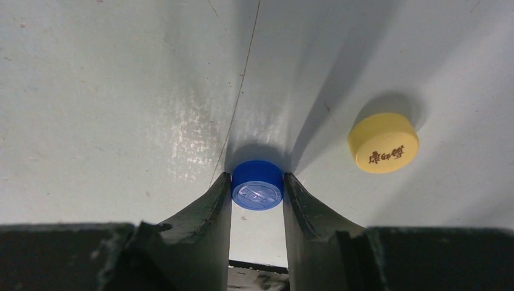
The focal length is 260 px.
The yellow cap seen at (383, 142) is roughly 3 cm across.
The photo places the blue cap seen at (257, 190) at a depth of 14 cm.
